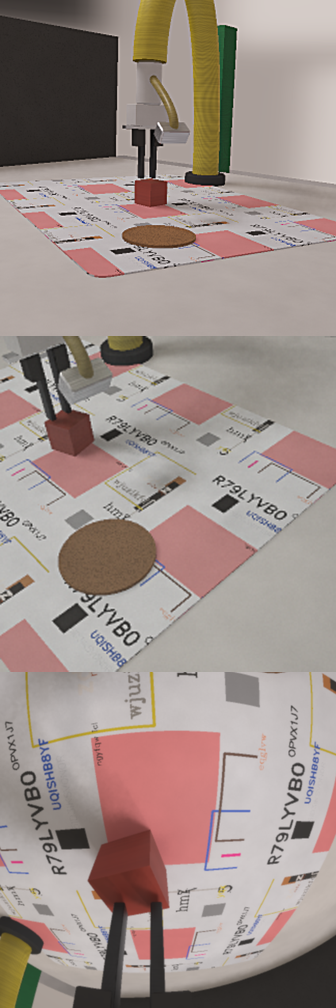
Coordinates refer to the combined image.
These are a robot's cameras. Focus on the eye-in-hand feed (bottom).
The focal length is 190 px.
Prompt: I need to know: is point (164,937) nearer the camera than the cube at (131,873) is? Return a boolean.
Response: false

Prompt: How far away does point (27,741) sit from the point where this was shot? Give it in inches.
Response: It's 3.4 inches away.

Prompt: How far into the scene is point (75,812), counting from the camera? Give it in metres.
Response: Depth: 0.119 metres.

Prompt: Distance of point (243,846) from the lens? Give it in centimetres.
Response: Maybe 14.6 centimetres.

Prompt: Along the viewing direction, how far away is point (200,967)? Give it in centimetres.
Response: It's about 29.5 centimetres away.

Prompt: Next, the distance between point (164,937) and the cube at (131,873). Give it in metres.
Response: That's roughly 0.155 metres.

